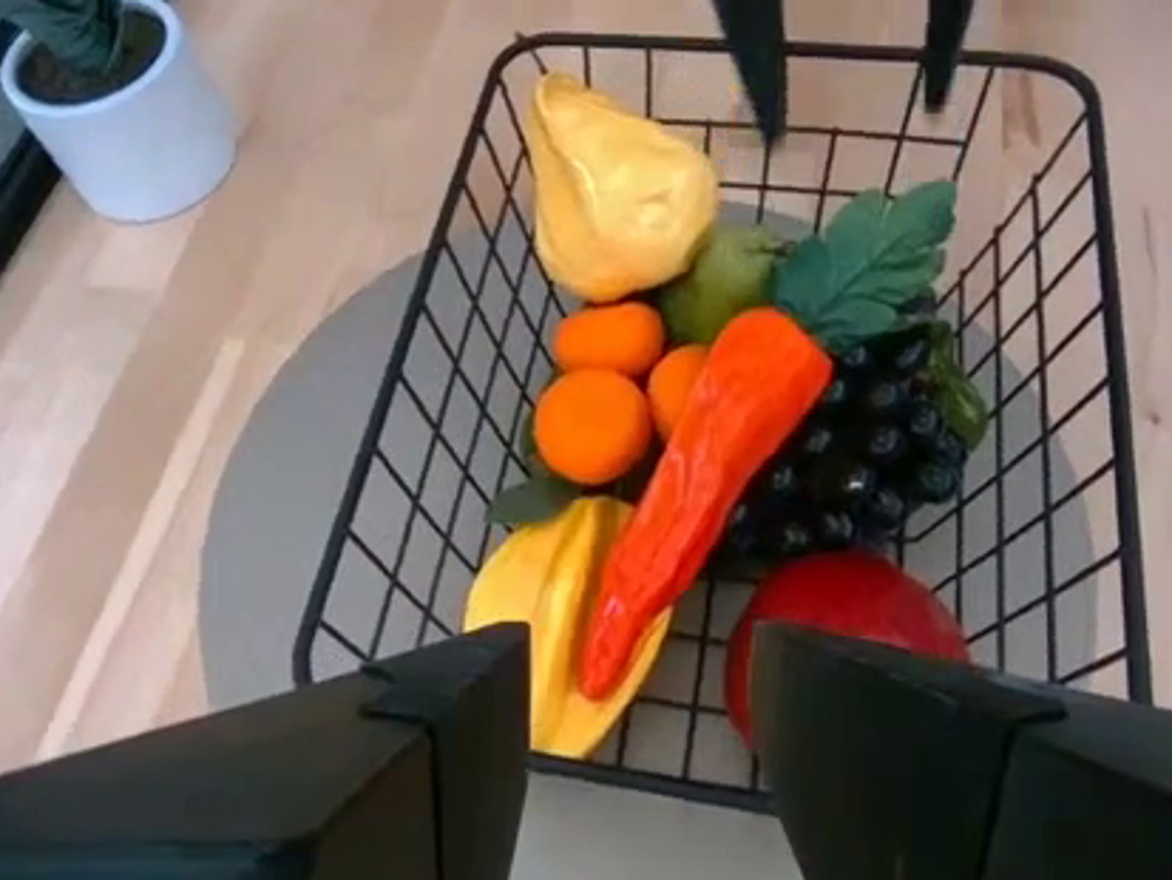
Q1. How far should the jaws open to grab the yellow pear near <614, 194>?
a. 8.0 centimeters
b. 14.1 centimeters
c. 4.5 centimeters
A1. a. 8.0 centimeters

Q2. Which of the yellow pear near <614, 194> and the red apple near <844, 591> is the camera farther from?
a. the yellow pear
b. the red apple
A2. a. the yellow pear

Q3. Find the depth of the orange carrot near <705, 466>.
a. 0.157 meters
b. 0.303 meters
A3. b. 0.303 meters

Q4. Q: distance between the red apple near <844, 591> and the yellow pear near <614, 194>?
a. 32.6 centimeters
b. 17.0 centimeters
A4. b. 17.0 centimeters

